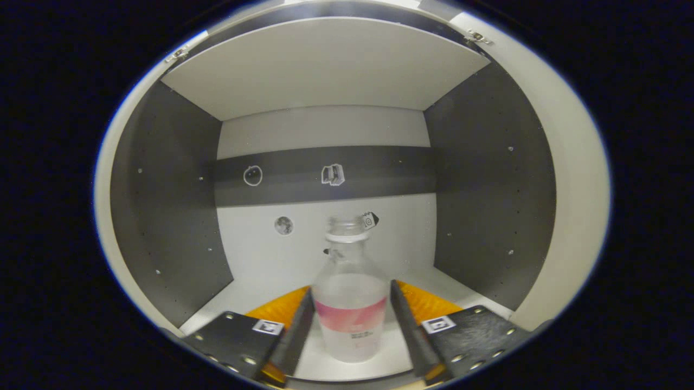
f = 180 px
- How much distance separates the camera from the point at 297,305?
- 107 mm
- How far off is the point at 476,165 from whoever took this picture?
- 240 mm
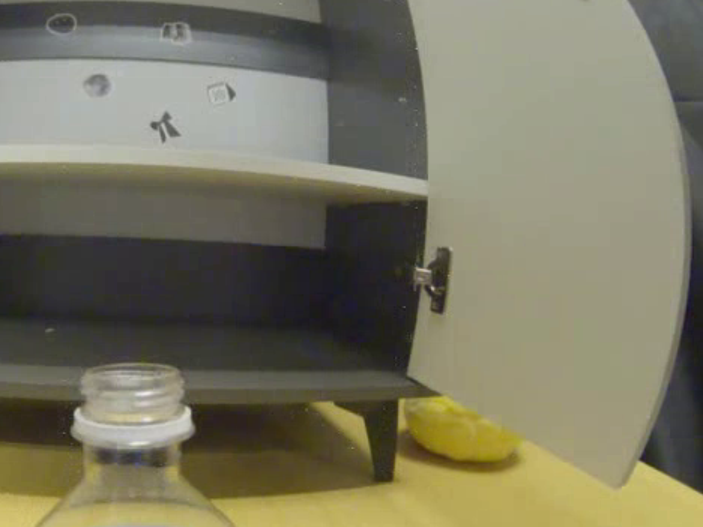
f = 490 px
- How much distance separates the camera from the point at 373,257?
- 585 mm
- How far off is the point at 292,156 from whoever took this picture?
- 738 mm
